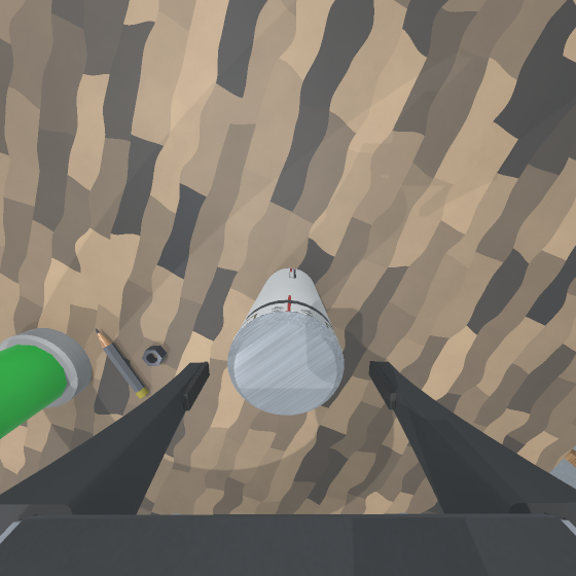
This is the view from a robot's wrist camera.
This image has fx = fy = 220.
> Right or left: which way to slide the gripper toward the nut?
Left, that's it.
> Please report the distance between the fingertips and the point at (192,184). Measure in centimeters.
I'd put it at 19.0 centimeters.
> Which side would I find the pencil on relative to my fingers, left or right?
Easy: left.
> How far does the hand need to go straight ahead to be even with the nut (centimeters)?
Still 12.9 centimeters.
